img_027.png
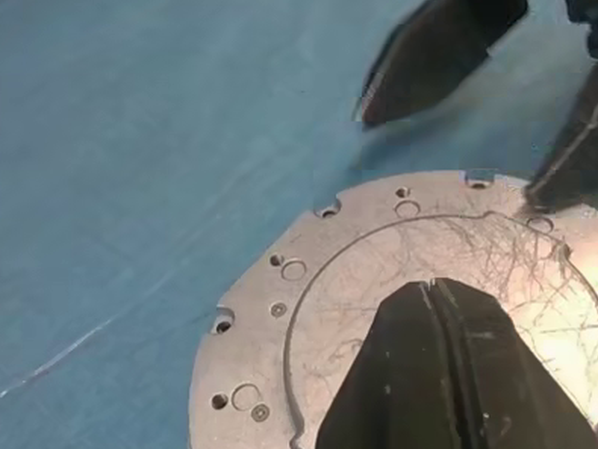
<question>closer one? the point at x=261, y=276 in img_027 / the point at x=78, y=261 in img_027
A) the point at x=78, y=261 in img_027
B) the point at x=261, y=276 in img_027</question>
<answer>B</answer>
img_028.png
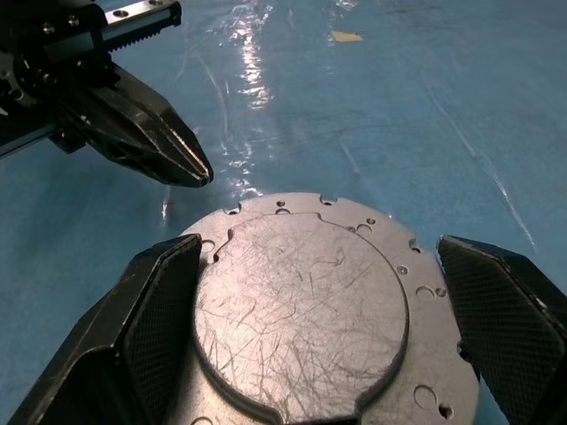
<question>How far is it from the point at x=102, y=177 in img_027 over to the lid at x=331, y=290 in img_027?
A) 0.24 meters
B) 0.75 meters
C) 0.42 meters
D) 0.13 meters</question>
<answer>D</answer>
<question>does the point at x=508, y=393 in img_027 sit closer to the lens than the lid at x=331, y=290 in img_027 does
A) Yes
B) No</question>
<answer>A</answer>
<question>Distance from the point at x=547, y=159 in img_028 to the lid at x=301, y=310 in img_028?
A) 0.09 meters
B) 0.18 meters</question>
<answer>B</answer>
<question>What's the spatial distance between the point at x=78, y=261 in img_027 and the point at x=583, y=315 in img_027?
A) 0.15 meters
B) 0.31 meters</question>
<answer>A</answer>
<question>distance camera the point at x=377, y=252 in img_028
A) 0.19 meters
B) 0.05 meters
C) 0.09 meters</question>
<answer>C</answer>
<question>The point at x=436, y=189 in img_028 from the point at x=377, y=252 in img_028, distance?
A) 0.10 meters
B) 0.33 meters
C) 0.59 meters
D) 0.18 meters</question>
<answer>A</answer>
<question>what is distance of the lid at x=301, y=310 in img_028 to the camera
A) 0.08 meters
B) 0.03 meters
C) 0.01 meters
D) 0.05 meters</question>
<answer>A</answer>
